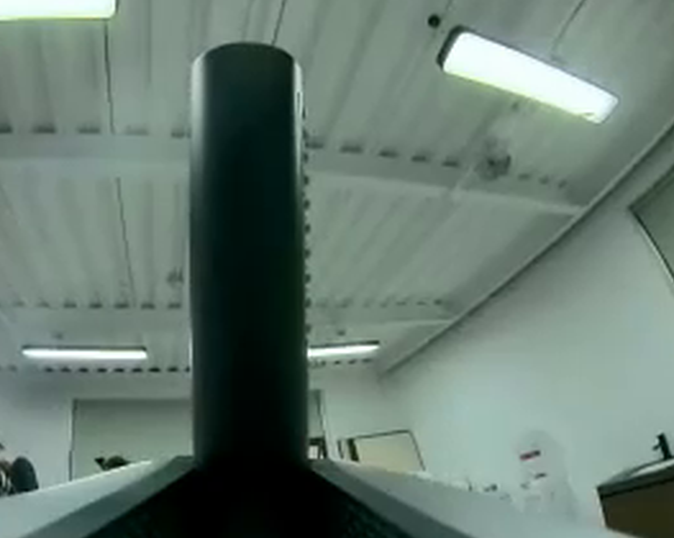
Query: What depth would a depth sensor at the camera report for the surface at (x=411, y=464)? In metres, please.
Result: 5.61 meters.
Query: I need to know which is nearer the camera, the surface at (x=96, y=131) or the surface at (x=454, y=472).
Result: The surface at (x=96, y=131).
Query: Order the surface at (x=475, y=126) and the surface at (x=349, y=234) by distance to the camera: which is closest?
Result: The surface at (x=475, y=126).
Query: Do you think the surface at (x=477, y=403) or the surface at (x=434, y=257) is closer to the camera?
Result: The surface at (x=434, y=257).
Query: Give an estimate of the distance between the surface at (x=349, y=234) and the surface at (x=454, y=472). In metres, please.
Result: 3.84 meters.
